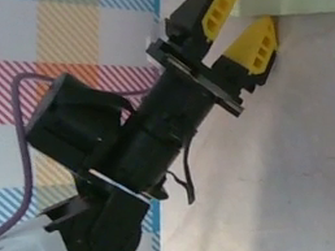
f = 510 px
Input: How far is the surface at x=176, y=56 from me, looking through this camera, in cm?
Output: about 44.2 cm
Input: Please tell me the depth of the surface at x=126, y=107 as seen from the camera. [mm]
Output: about 445 mm
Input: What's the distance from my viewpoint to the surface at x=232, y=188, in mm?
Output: about 567 mm
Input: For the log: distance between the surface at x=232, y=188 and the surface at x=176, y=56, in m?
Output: about 0.191 m
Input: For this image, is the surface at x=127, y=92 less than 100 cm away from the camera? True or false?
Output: true
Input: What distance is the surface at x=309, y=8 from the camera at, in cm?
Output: about 41.4 cm
